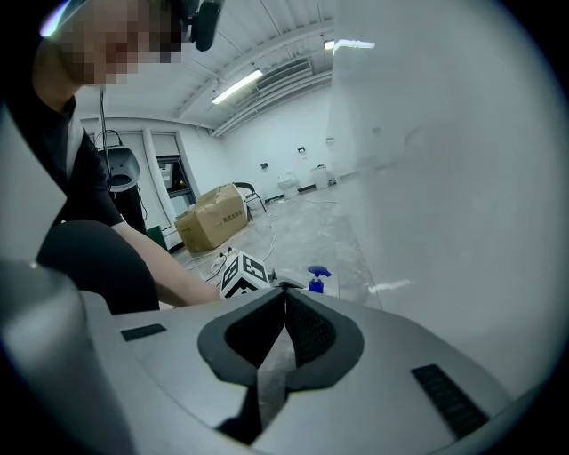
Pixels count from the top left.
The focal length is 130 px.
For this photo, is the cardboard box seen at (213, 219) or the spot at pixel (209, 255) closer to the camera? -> the spot at pixel (209, 255)
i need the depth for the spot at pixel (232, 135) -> 12.0 ft
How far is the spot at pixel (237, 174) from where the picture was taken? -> 13.5 ft
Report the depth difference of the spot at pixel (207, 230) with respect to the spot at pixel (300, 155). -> -6.8 ft
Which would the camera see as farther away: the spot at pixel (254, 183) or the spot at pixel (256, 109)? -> the spot at pixel (254, 183)
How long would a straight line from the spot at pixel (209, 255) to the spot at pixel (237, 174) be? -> 11.8 ft
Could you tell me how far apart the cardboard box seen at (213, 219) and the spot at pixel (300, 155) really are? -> 9.7 ft
